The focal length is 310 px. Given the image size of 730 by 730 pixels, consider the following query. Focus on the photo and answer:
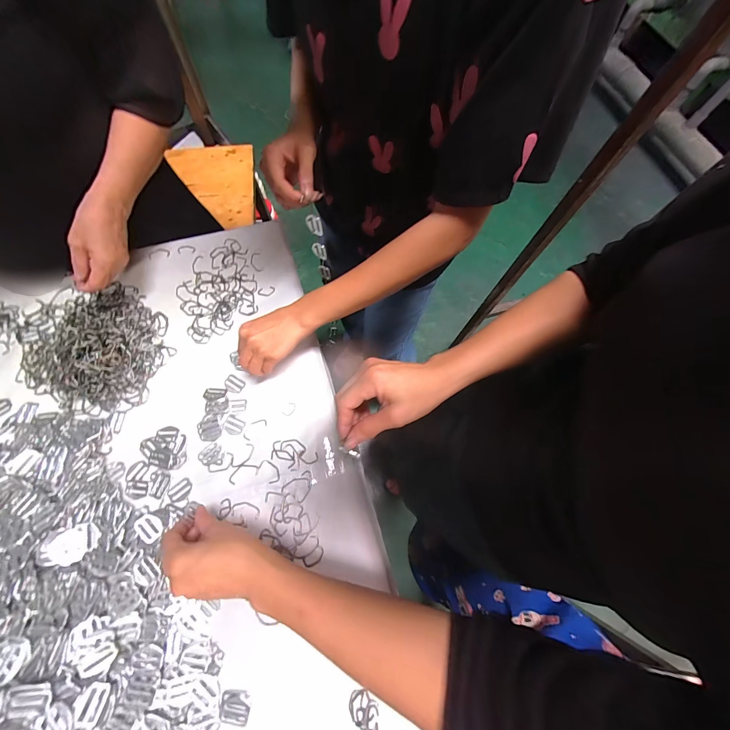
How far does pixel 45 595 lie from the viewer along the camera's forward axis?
0.344m

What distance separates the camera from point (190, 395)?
1.546 feet

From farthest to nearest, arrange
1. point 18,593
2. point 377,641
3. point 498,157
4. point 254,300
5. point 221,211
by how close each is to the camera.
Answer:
1. point 221,211
2. point 254,300
3. point 18,593
4. point 498,157
5. point 377,641

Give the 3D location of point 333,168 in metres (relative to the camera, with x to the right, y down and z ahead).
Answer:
(-0.048, -0.301, 0.479)

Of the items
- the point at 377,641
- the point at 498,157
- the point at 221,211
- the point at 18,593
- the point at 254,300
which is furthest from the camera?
the point at 221,211

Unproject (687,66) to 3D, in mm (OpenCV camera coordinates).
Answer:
(423, -392, 410)

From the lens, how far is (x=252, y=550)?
0.293 metres

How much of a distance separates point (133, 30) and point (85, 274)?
31.6cm

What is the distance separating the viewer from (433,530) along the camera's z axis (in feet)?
1.864

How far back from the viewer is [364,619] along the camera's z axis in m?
0.253

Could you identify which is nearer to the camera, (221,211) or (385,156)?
(385,156)

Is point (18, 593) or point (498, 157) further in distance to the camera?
point (18, 593)

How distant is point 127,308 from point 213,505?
34.9cm

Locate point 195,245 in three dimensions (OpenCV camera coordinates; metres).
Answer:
(-0.305, -0.215, 0.563)

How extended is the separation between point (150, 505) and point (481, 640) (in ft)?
1.380

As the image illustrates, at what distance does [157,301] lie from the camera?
0.524 meters

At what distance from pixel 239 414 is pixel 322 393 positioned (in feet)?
0.412

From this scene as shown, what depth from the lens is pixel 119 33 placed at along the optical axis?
38.6 centimetres

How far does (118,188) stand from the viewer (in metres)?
0.435

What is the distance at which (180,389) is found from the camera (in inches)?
18.77

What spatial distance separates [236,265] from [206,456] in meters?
0.326

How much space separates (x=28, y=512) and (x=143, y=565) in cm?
15.4
